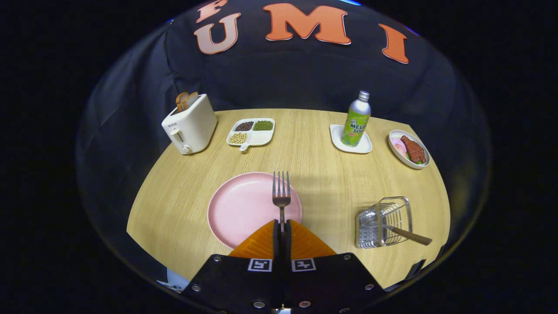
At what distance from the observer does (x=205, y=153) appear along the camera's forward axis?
422mm

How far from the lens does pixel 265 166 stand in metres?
0.372

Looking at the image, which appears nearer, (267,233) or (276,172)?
(267,233)

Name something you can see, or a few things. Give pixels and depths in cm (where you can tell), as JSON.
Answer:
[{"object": "wooden-handled utensil", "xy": [408, 235]}, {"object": "light wooden counter", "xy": [322, 175], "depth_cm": 34.2}, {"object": "silver wire cutlery holder", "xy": [383, 222]}, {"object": "green-labelled silver bottle", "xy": [356, 119], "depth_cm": 31.7}, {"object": "silver metal fork", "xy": [281, 197]}, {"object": "cream toaster", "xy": [189, 124], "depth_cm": 33.8}]

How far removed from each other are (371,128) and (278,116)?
0.375 metres

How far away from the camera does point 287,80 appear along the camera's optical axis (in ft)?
1.777

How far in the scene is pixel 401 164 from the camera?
337 millimetres

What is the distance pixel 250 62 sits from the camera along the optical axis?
48.5cm

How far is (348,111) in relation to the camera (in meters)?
0.330

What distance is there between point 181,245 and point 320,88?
2.622 ft

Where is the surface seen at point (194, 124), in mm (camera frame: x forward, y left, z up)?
(351, 261, 131)

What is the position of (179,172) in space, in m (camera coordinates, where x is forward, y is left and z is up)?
(0.368, 0.328, -0.037)

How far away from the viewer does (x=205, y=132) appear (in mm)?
417

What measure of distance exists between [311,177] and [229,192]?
19.9 centimetres

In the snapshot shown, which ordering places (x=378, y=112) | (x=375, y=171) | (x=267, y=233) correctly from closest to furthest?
(x=267, y=233), (x=375, y=171), (x=378, y=112)

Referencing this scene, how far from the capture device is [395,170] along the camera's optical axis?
32.5 cm

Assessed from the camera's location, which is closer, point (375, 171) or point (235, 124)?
point (375, 171)

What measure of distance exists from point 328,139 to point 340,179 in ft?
0.551
